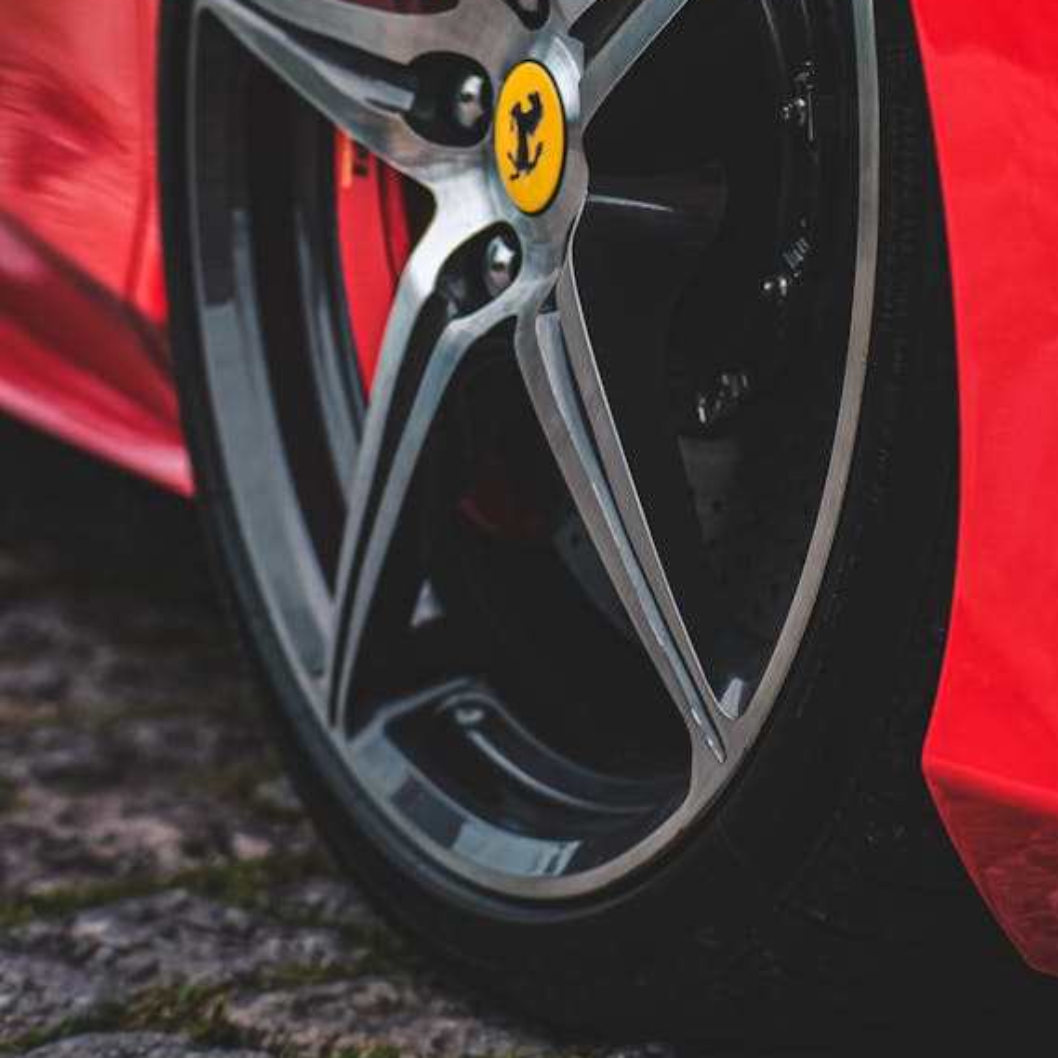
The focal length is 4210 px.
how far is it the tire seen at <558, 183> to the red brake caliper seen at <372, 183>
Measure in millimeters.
~229 mm

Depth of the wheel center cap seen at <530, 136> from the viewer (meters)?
~1.543 m

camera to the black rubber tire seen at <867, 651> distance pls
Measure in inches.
~54.5 in

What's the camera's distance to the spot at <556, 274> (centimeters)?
~151.5 cm

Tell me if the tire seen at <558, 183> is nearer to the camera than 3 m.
yep

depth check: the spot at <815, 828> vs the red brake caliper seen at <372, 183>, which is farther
the red brake caliper seen at <372, 183>

